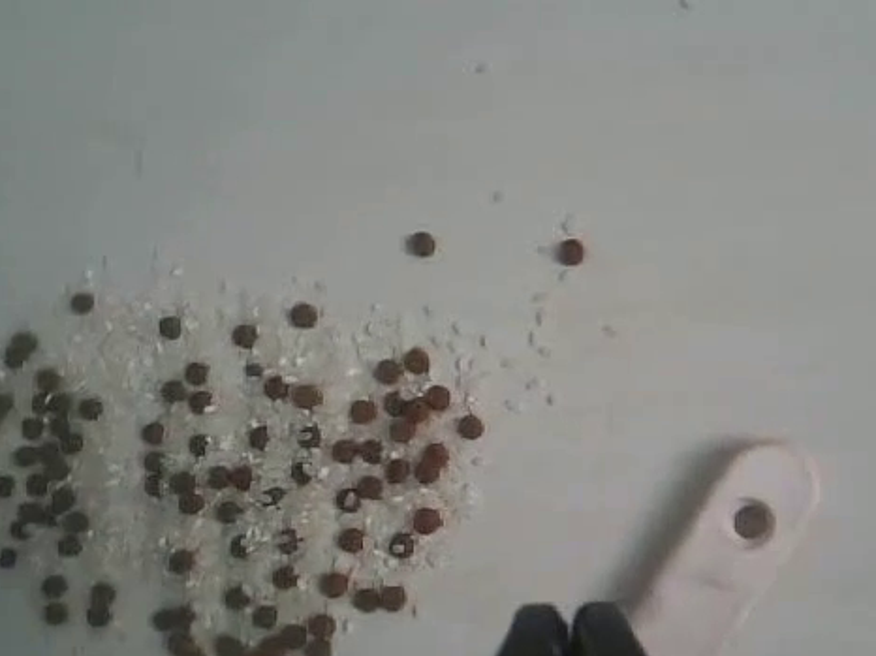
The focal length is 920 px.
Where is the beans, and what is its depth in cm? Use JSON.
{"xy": [297, 474], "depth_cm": 30.0}
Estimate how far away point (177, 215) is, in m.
0.325
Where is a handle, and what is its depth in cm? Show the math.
Location: (728, 553)
Endpoints: (683, 534), (763, 589)
Span in the image = √((763 − 683)² + (589 − 534)²) = 97 px
True span ≈ 2.6 cm
Depth = focal length × true span ÷ span in the image = 920 × 2.6 ÷ 97 = 24.7 cm
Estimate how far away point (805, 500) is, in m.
0.252
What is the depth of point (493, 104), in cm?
29.2
